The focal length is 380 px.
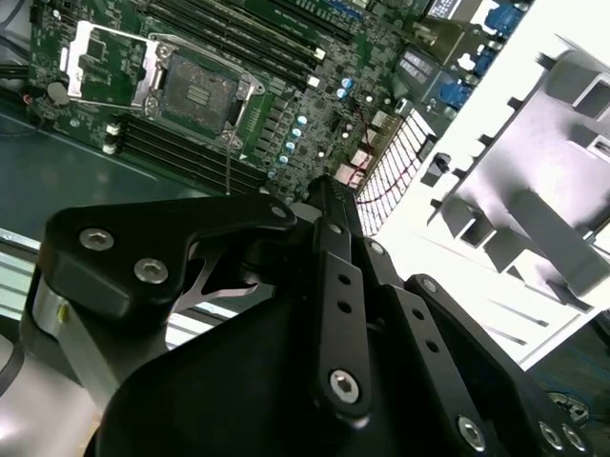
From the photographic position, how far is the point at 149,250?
0.080m

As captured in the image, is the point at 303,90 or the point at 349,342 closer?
the point at 349,342

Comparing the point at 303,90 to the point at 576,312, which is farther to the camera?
the point at 576,312

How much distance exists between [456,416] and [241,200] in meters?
0.077

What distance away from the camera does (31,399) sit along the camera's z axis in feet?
1.257

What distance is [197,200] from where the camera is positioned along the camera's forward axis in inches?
4.08

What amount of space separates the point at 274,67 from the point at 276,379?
297 mm

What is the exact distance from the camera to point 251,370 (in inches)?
2.70

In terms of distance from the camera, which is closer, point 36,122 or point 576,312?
point 36,122

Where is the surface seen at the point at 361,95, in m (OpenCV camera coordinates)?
(0.050, -0.113, 0.327)

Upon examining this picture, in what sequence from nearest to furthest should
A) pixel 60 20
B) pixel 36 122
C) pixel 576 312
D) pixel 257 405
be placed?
pixel 257 405, pixel 60 20, pixel 36 122, pixel 576 312

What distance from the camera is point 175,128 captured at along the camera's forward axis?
34.7 centimetres

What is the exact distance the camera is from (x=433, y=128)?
0.737 ft

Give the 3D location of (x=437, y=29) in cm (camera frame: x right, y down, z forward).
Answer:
(8.7, -12.8, 24.4)

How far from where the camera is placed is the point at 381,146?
32.5 centimetres

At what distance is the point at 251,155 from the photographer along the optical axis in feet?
1.184

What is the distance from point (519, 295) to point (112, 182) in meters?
0.477

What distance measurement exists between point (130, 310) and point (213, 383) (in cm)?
2.1

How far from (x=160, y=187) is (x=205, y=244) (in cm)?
29.3

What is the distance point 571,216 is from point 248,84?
358 mm

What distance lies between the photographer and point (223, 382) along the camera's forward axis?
0.210ft

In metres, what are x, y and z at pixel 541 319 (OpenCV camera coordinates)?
(0.309, 0.122, 0.486)

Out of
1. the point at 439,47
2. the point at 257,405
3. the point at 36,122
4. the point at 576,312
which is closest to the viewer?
the point at 257,405
